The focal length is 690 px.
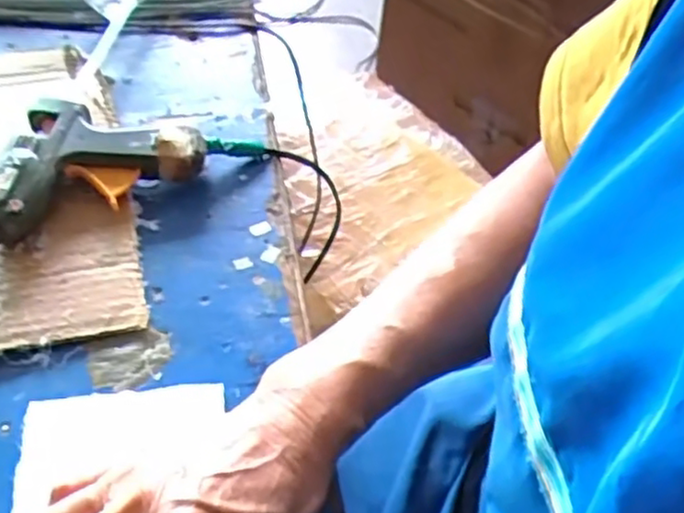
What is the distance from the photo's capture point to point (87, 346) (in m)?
0.35

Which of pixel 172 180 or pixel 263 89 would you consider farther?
pixel 263 89

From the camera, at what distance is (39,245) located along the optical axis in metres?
0.39

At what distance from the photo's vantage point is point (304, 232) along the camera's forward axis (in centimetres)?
71.8

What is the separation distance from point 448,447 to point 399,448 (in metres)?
0.03

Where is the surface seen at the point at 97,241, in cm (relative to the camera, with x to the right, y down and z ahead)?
(-14.0, -0.9, 39.0)

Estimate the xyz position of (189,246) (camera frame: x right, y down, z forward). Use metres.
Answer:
(-0.089, -0.006, 0.399)

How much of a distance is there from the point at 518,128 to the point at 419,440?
1.01 meters

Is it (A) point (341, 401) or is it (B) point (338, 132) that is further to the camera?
(B) point (338, 132)

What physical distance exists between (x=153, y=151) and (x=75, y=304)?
110 millimetres

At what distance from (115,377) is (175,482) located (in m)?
0.10

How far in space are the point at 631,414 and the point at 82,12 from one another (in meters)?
0.55

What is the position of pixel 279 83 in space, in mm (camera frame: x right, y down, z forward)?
(-85, -236, 937)

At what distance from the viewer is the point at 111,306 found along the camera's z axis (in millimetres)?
363

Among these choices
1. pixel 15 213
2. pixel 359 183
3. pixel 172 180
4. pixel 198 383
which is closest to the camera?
pixel 198 383

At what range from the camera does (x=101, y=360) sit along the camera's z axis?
345mm

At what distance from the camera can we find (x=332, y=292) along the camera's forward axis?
660 millimetres

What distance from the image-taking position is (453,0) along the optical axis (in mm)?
1157

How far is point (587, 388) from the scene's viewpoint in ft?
0.59

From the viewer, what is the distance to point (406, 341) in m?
0.31

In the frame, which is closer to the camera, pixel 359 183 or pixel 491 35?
pixel 359 183

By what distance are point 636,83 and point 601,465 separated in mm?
117

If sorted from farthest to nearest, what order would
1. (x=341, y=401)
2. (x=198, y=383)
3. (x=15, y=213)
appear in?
(x=15, y=213) > (x=198, y=383) > (x=341, y=401)
